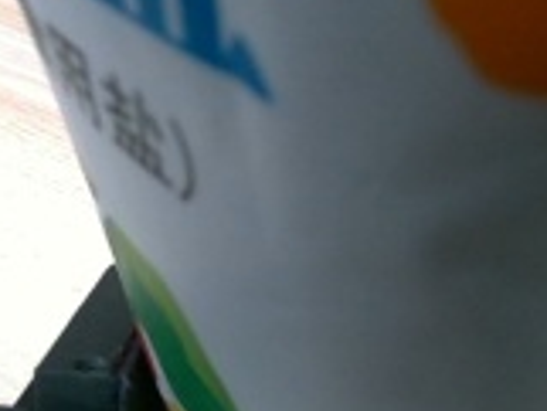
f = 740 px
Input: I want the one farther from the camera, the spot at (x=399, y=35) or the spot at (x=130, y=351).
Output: spot at (x=130, y=351)
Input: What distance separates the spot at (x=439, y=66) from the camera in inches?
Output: 1.4
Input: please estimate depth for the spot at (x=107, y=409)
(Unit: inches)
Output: 2.7
